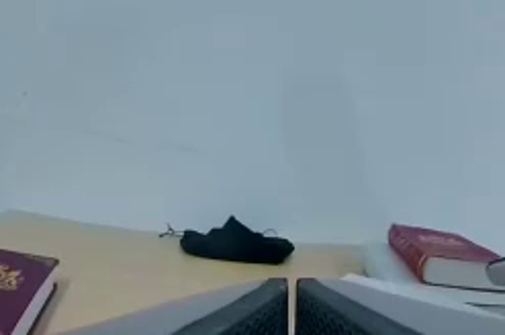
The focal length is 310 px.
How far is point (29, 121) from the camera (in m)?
0.623
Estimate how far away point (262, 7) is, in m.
0.809
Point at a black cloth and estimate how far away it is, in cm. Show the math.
Position in the image: (230, 242)
Opposite edges: (183, 234), (291, 244)
Size in the image = sqrt((291 - 183)^2 + (244 - 234)^2) = 108 px
Real size: about 25.2 cm
Depth = focal length * real size / size in the image = 310 * 25.2 / 108 = 72.3 cm
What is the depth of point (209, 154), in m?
0.761
